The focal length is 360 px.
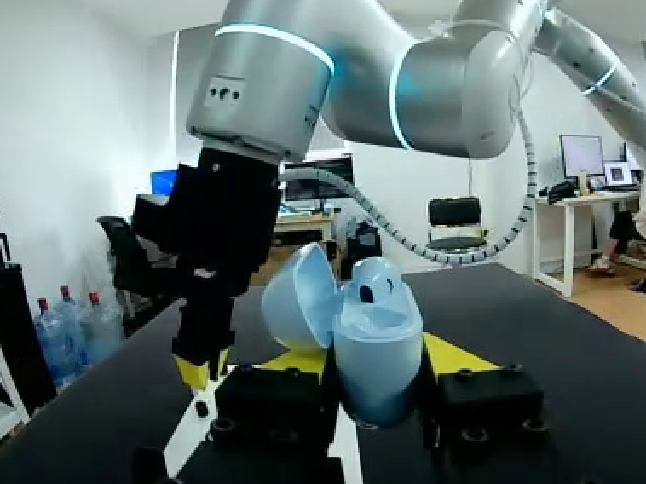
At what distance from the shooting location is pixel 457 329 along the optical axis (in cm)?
44.0

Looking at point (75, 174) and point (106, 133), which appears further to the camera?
point (106, 133)

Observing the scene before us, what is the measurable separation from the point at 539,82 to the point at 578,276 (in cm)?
174.2

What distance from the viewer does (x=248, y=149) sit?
229 millimetres

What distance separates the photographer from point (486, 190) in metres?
2.691

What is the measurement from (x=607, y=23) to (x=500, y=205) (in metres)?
2.224

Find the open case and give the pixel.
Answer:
[363, 334]

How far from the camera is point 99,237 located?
7.632ft

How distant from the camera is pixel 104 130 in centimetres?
234.0

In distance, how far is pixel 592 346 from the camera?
31.0cm

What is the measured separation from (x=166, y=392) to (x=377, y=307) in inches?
13.49

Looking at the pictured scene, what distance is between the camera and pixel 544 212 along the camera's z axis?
2.524 meters

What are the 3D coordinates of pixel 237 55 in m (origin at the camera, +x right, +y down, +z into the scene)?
(-0.060, -0.119, 0.209)

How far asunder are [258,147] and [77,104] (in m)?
2.622

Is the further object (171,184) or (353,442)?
(171,184)

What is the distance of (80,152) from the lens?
209.4cm

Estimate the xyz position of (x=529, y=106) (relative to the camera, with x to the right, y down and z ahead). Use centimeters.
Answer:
(171.7, -112.2, 250.0)

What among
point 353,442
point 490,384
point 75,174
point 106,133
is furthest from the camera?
point 106,133
